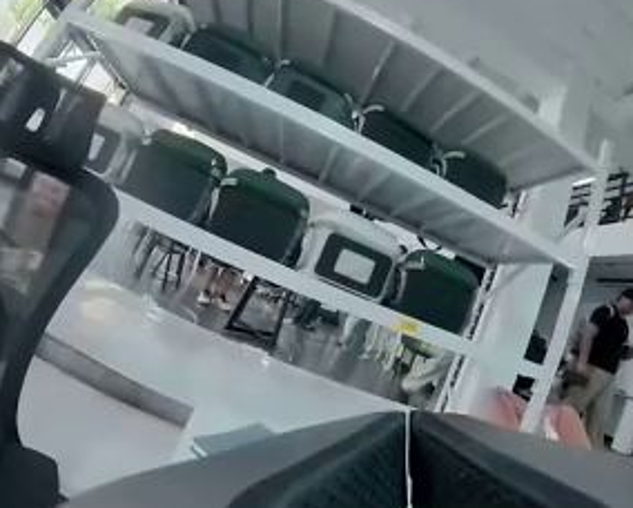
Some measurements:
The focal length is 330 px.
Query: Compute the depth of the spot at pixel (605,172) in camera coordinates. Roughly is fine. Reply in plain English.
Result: The depth at the spot at pixel (605,172) is 1.1 m.
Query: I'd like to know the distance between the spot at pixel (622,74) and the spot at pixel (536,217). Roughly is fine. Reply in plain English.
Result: Going straight from the spot at pixel (622,74) to the spot at pixel (536,217) covers 1.3 m.
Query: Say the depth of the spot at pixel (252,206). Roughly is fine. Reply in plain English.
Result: The camera's distance to the spot at pixel (252,206) comes out to 1.1 m.
